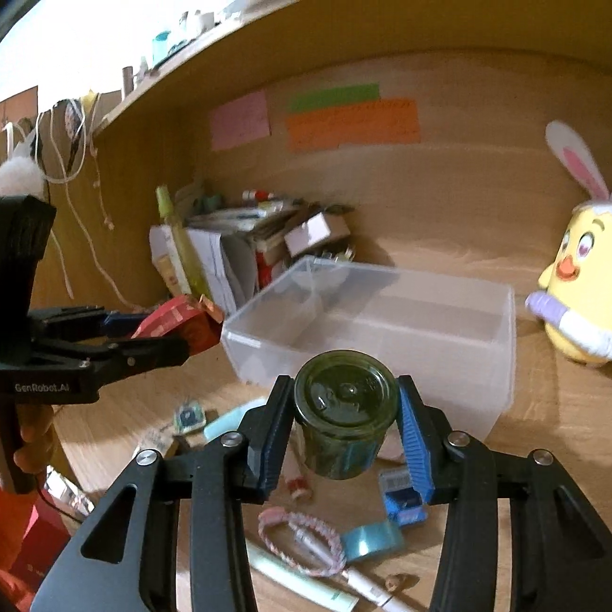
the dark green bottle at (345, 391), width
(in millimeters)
Around 38 mm across.
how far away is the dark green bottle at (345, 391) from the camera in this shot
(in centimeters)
11.1 cm, roughly.
